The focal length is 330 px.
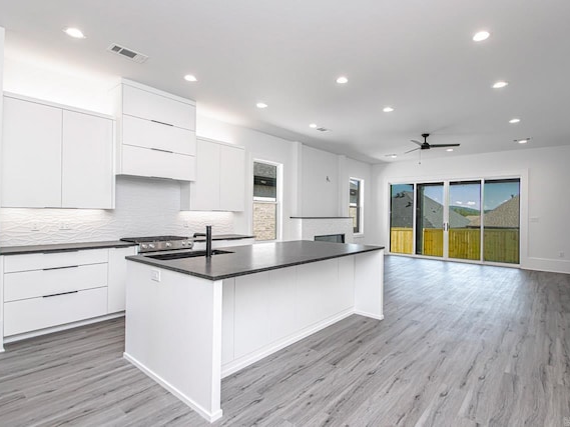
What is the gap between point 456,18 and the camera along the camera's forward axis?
8.18ft

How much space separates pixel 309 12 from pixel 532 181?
23.5 feet

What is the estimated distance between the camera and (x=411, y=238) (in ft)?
29.9

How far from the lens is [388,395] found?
7.17 feet

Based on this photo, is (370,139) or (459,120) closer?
(459,120)

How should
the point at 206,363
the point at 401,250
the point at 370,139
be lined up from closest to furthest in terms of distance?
the point at 206,363 < the point at 370,139 < the point at 401,250

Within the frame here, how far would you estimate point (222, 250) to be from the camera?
125 inches

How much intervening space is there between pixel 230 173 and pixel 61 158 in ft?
7.70

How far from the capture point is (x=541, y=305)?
4351 millimetres

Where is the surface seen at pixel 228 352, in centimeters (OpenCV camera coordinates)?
(-43, 107, 250)

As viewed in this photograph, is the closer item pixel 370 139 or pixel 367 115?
pixel 367 115

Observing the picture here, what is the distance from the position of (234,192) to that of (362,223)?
205 inches

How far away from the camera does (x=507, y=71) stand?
3375 millimetres

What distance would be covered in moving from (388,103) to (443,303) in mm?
2854

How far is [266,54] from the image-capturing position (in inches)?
125

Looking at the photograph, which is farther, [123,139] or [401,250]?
[401,250]

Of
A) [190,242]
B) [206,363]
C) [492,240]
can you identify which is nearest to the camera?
[206,363]

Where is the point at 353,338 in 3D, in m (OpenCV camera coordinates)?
(0.67, 1.23, 3.18)

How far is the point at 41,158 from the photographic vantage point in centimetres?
337

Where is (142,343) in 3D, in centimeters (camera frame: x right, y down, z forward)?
(-109, 100, 252)

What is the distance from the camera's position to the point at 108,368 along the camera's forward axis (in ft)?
8.39

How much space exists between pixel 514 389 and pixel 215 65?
384 cm

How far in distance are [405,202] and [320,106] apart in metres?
5.66
